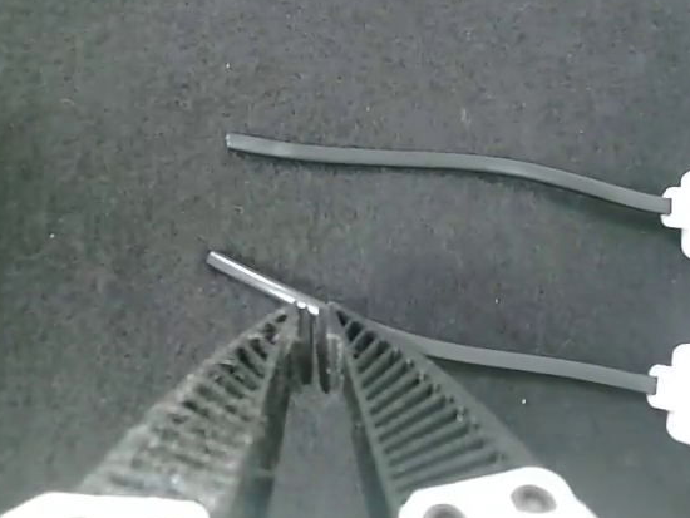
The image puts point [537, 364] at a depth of 161 mm.
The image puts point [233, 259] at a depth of 166 mm.
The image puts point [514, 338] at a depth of 164 mm.
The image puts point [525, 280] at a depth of 167 mm.
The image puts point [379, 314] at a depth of 164 mm.
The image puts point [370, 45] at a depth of 179 mm.
